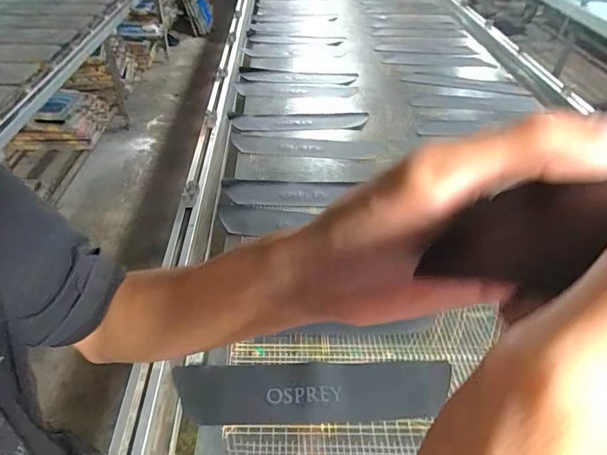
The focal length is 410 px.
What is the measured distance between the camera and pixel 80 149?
2158mm

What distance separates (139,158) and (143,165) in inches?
2.54

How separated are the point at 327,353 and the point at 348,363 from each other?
4.2 centimetres

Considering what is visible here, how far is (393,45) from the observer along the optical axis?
83.93 inches

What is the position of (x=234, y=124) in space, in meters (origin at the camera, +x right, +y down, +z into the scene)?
(-0.222, -0.325, 1.289)

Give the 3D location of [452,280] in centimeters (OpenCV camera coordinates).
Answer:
(5.7, 2.0, 16.0)

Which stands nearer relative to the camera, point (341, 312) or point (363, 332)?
point (341, 312)

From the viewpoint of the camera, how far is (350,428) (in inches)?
25.65

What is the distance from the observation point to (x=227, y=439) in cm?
62.5

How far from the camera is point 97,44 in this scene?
239.8cm

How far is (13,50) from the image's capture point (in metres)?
2.015

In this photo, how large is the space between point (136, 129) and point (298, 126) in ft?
5.684

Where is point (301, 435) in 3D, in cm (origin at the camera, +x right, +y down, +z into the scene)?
(-0.5, 32.6, 63.8)

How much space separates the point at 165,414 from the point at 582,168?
70.3 cm

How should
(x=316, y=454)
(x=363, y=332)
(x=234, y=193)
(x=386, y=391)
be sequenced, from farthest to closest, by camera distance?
(x=234, y=193) → (x=363, y=332) → (x=386, y=391) → (x=316, y=454)

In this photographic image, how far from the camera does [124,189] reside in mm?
2271

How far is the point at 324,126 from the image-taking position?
1314mm

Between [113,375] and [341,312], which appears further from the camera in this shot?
[113,375]

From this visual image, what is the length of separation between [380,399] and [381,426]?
4.9cm

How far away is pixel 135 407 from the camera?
2.118 feet

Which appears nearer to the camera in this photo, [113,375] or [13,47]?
[113,375]

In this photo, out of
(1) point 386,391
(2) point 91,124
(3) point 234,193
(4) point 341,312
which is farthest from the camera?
(2) point 91,124

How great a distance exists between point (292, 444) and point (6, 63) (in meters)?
2.295
